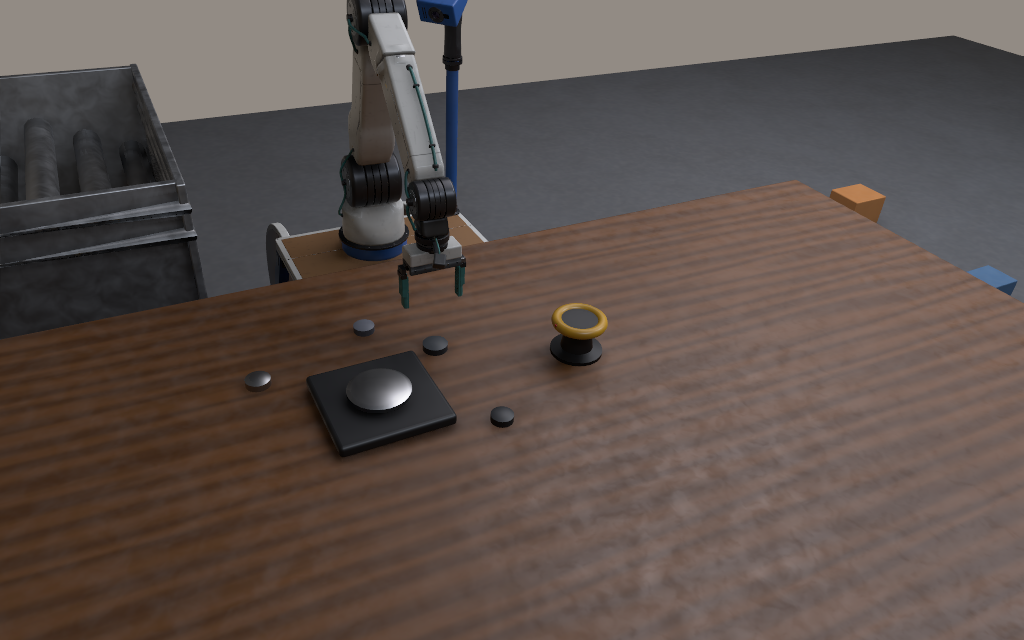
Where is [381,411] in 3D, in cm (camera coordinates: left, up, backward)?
(23.3, -16.3, -138.6)

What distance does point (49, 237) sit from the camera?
6.393 feet

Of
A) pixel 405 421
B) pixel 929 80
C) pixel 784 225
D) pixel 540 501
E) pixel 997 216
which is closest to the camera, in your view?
pixel 540 501

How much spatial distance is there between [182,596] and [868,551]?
1038 millimetres

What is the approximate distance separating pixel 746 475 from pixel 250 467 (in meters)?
0.85

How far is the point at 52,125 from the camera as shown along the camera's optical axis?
2749mm

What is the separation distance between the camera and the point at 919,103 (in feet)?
19.73

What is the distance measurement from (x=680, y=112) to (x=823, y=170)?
3.852ft

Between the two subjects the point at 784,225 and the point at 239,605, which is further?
the point at 784,225

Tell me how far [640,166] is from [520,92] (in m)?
1.45

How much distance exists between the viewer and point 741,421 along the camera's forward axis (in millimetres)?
1471

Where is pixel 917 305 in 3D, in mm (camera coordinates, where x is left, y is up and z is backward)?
(-968, 35, -1853)

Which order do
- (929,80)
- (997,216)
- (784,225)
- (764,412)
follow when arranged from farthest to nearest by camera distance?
(929,80) → (997,216) → (784,225) → (764,412)

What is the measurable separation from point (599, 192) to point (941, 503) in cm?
320.9

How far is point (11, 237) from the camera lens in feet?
6.26

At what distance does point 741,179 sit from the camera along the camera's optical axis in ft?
15.14

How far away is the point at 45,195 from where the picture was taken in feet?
7.36

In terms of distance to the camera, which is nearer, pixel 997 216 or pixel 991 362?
pixel 991 362

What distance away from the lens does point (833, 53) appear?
709.8 cm

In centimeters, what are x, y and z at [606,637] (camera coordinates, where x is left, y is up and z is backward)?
(-13.1, -44.1, -107.9)

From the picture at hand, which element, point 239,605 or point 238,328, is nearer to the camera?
point 239,605

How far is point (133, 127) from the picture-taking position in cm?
287.6

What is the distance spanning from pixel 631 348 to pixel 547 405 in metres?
0.27
